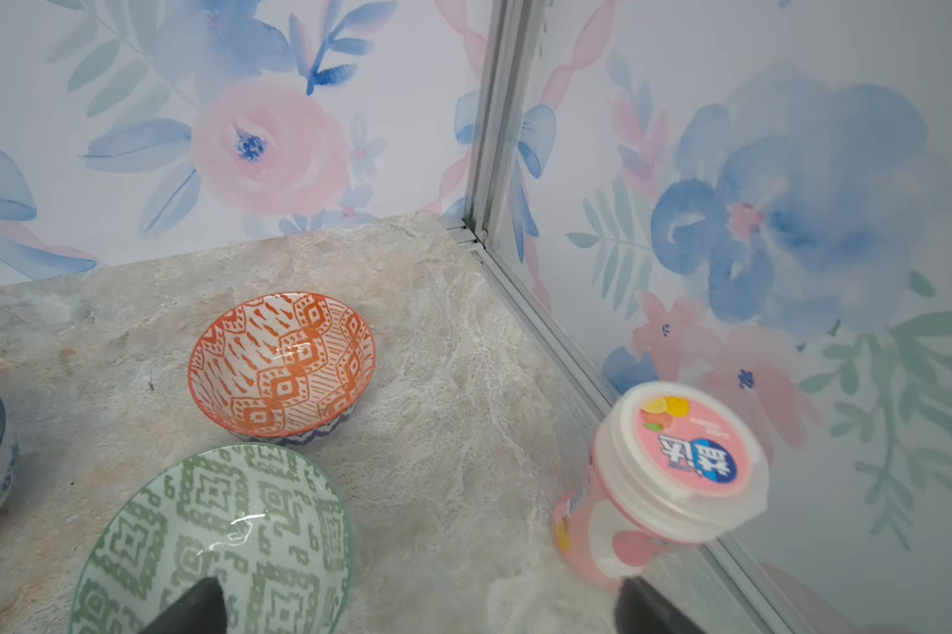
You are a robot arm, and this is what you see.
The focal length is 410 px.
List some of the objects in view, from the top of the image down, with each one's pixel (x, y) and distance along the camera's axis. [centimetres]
- orange patterned bowl: [286, 368], 31.7 cm
- pink plastic jar: [671, 467], 17.6 cm

